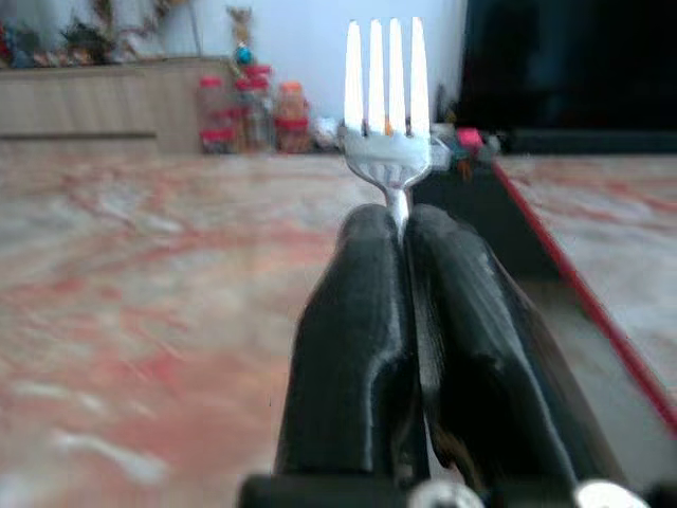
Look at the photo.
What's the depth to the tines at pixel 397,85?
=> 12.2 cm.
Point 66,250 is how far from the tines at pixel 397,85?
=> 50.5 cm.
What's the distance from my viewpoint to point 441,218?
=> 8.5 cm.
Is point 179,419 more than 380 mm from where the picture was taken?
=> No.
